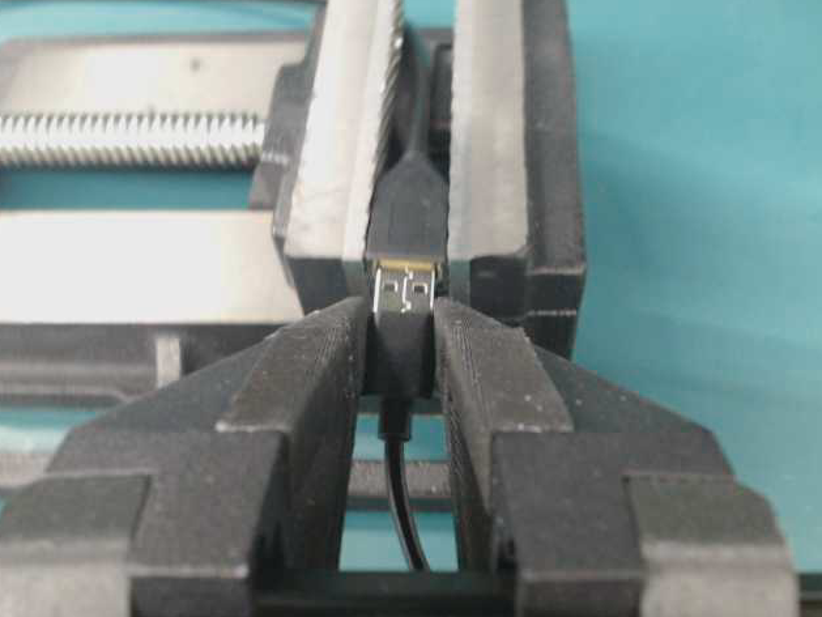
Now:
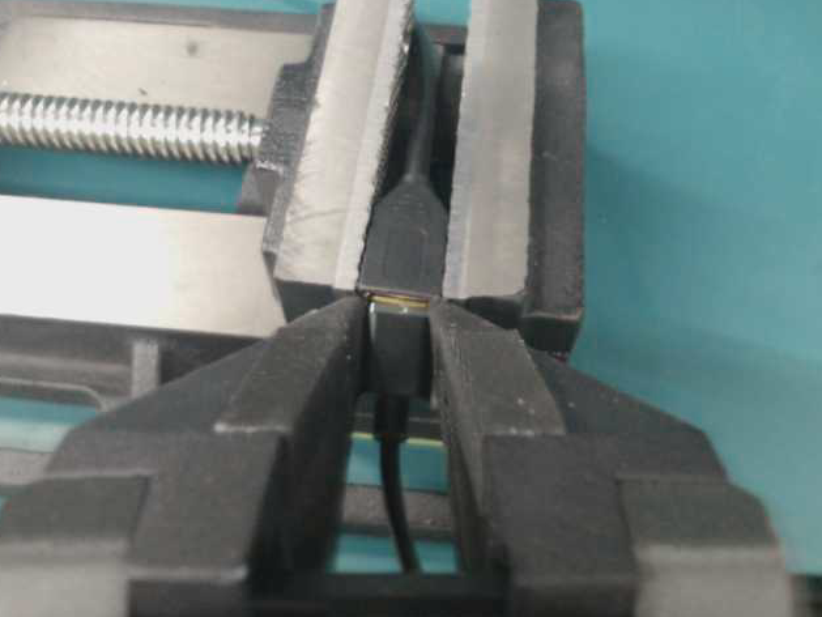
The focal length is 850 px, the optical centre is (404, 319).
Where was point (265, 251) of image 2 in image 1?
[275, 236]
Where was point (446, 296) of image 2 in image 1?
[451, 257]
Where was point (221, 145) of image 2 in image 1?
[227, 146]
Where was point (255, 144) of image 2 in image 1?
[259, 142]
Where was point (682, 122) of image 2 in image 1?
[675, 97]
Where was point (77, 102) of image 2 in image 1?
[89, 116]
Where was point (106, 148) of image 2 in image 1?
[118, 159]
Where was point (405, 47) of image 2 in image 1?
[397, 41]
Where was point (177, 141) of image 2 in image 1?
[185, 146]
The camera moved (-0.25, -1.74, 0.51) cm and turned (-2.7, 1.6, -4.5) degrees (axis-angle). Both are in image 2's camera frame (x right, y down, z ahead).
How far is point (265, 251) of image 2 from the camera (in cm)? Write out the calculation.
Same point in image 1: (275, 236)
Lens distortion: small
With the camera's turn undone = (275, 236) rotated by (2.7, -1.6, 4.5) degrees = (258, 184)
Disparity in y = 184 - 251 = -67 px
Pixels from centre = 184 - 319 = -135 px
Depth = (focal length × move down - pixels from centre × move ahead) / disparity = (850 × (-1.74) - (-135) × 0.51) / (-67) = (-1479 - (-68.85)) / (-67) = -1410.15 / (-67) = 21.0 cm
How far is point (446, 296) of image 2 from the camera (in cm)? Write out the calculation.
Same point in image 1: (451, 257)
Lens distortion: small
With the camera's turn undone = (451, 257) rotated by (2.7, -1.6, 4.5) degrees = (434, 220)
Disparity in y = 220 - 296 = -76 px
Pixels from centre = 220 - 319 = -99 px
Depth = (focal length × move down - pixels from centre × move ahead) / disparity = (850 × (-1.74) - (-99) × 0.51) / (-76) = (-1479 - (-50.49)) / (-76) = -1428.51 / (-76) = 18.8 cm
